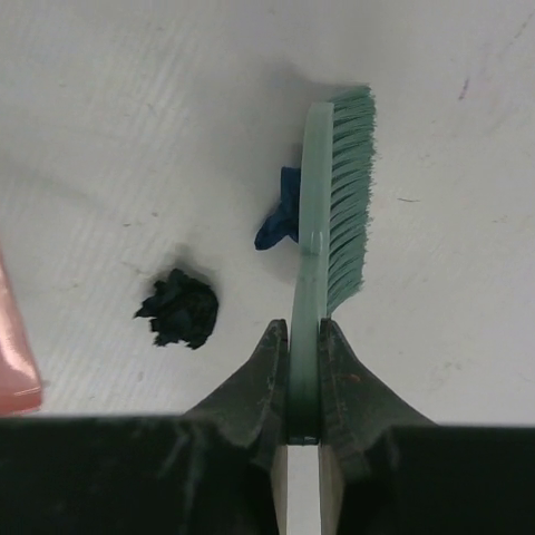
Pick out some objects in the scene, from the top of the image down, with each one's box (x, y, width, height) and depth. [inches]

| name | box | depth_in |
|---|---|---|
| dark blue crumpled scrap | [254, 167, 47, 84] | 10.8 |
| black crumpled scrap | [134, 269, 84, 80] | 10.8 |

